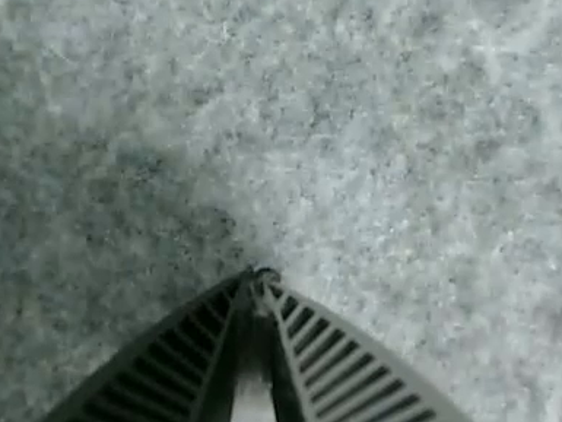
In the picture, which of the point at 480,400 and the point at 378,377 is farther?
the point at 480,400

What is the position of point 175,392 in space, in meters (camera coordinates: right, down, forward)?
(-0.015, 0.027, 0.098)

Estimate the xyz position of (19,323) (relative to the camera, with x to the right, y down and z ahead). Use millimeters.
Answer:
(-49, 21, 127)

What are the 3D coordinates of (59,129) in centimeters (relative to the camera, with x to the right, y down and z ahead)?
(-4.2, -1.6, 12.6)

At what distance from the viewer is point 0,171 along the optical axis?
12.6 centimetres

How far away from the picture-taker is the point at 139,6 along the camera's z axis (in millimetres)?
127

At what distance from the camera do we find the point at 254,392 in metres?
0.13

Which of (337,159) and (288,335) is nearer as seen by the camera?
(288,335)

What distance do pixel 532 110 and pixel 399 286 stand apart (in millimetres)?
44

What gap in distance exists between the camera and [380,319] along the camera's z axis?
12.9cm

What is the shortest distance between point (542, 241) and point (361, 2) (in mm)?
60

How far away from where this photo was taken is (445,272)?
0.13m

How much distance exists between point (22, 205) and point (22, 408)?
0.125 feet

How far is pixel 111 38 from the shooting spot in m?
0.13

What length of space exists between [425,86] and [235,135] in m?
0.04

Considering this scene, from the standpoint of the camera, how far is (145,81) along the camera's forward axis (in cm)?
12.7

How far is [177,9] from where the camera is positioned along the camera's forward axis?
12.7 centimetres

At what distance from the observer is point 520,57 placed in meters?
0.13

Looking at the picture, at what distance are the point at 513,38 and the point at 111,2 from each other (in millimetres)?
79

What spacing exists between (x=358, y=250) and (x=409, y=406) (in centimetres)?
4.4

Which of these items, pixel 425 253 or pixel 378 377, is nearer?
pixel 378 377
